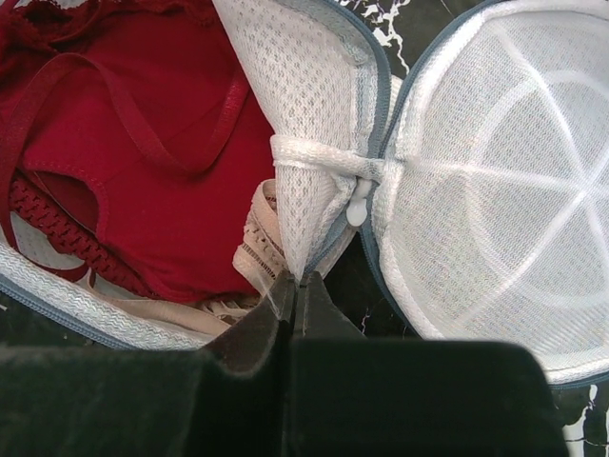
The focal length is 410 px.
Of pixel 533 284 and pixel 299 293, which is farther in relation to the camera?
pixel 533 284

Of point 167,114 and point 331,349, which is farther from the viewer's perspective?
point 167,114

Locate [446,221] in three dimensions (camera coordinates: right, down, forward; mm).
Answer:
(56, -3, 161)

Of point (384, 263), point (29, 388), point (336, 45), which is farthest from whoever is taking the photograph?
point (384, 263)

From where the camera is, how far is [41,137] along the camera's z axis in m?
0.159

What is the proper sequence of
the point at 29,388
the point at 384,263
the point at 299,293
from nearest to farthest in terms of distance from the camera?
the point at 29,388
the point at 299,293
the point at 384,263

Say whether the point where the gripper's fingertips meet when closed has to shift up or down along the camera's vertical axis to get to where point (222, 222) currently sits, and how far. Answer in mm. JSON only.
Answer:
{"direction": "up", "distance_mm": 22}

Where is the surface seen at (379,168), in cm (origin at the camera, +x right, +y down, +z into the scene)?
(2.6, -2.1, 14.4)

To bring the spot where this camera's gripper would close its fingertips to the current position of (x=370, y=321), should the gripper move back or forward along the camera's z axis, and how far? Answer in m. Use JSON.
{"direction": "forward", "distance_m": 0.061}

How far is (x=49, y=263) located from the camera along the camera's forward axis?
15.5cm

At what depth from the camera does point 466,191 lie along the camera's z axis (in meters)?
0.160

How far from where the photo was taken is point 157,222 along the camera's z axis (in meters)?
0.158

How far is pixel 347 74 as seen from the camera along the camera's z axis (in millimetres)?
139

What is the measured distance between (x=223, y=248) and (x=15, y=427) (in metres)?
0.127

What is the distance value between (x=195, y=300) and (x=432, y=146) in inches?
4.17

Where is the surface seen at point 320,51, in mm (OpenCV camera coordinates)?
(5, -59, 138)

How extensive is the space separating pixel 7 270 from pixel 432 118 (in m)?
0.152

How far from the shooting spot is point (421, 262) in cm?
16.3

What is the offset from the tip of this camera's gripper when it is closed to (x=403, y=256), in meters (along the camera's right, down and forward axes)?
(0.041, -0.008, 0.013)

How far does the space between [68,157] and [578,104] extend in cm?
20.1

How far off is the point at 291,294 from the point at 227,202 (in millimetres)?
62

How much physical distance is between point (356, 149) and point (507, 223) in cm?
7.2

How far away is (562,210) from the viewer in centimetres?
16.2

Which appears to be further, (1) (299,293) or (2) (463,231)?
(2) (463,231)

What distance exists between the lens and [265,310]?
0.102 m

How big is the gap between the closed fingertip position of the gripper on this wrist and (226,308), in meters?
0.029

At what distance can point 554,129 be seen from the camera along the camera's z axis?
0.161 metres
